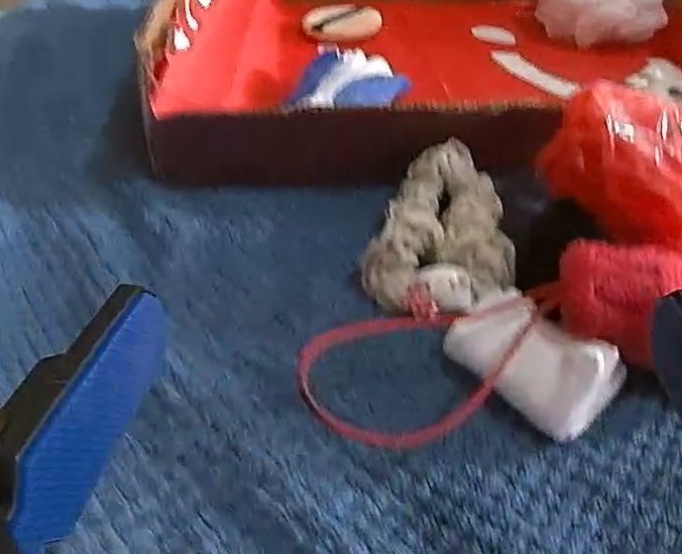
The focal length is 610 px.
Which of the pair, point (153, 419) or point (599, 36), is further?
point (599, 36)

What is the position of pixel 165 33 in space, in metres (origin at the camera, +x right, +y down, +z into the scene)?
(-0.078, -0.100, 0.240)

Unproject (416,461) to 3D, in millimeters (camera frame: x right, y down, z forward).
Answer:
(19, 50, 158)

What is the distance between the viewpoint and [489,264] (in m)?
0.197

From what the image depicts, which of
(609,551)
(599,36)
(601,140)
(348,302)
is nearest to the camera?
(609,551)

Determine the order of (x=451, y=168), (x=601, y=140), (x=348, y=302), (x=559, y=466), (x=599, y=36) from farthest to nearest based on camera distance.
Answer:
1. (x=599, y=36)
2. (x=451, y=168)
3. (x=348, y=302)
4. (x=601, y=140)
5. (x=559, y=466)

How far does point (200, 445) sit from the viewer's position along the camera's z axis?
16.1cm

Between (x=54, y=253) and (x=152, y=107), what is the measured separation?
0.068 meters

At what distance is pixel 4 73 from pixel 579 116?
0.341 metres

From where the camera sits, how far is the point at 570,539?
137mm

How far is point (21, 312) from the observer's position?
19.0cm

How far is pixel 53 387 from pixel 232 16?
314mm

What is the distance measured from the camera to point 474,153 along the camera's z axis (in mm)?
242

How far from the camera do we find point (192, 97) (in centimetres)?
26.1

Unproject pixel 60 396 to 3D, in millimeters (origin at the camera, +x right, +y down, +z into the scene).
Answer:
(-40, 19, 82)

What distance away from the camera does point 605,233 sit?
19.1cm

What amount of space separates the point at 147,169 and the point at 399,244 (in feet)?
0.408

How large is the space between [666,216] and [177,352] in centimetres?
15.9

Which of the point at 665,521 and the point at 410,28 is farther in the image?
the point at 410,28

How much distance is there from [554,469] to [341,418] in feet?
0.195

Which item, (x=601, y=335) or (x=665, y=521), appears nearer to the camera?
(x=665, y=521)

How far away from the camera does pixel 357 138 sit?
0.766 ft

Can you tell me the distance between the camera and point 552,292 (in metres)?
0.171
